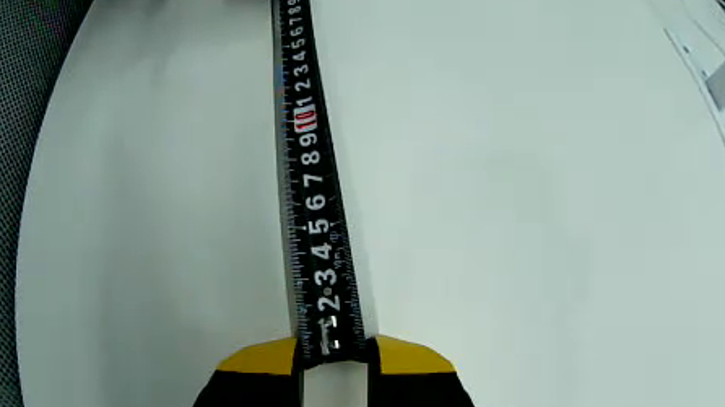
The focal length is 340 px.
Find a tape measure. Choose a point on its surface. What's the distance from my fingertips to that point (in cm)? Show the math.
Where the fingertips would meet: pixel (348, 324), depth: about 12.5 cm
Tape measure: pixel (317, 246), depth: about 12.2 cm
Forward = object depth - fingertip depth = 12.2 - 12.5 = -0.3 cm
Right of the fingertips: about -1.1 cm
Down from the fingertips: about -3.3 cm
Distance = sqrt(forward^2 + right^2 + down^2) = sqrt((-0.3)^2 + (-1.1)^2 + (-3.3)^2) = 3.5 cm
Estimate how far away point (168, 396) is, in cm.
11.1
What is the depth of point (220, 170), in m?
0.15
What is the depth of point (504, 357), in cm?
11.9
